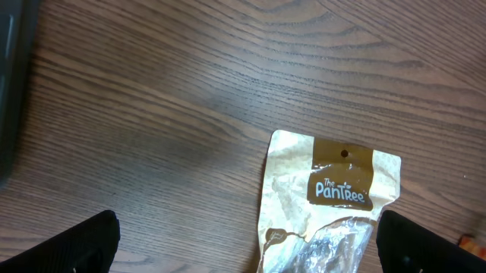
how far sideways is the snack pouch at <331, 179> from the tool tip
Answer in mm. Just the number. Positive means right.
+92

300 millimetres forward along the gripper axis — would that still leave it short of the snack pouch at <331, 179>? (Y/N)
N

